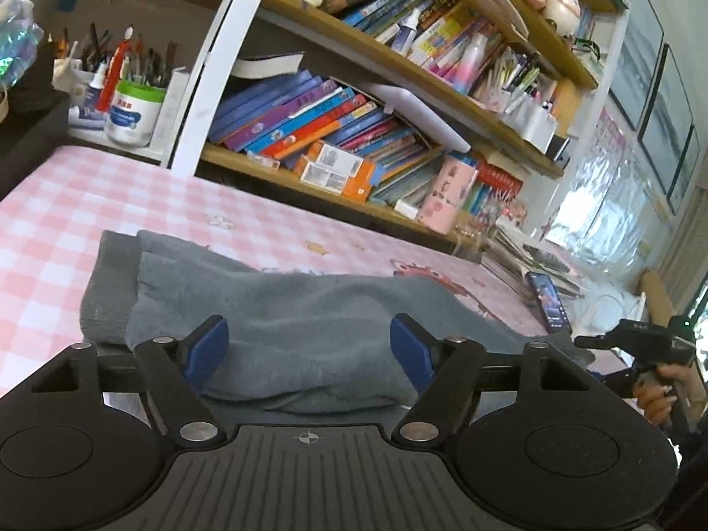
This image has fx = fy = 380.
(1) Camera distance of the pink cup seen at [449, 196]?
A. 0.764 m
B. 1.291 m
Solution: A. 0.764 m
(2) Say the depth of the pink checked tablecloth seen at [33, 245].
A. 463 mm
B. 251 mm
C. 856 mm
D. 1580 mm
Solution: B. 251 mm
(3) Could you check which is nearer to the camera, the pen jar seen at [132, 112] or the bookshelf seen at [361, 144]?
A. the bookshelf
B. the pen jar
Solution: B. the pen jar
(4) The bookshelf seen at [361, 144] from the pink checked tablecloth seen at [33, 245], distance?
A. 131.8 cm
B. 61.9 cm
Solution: B. 61.9 cm
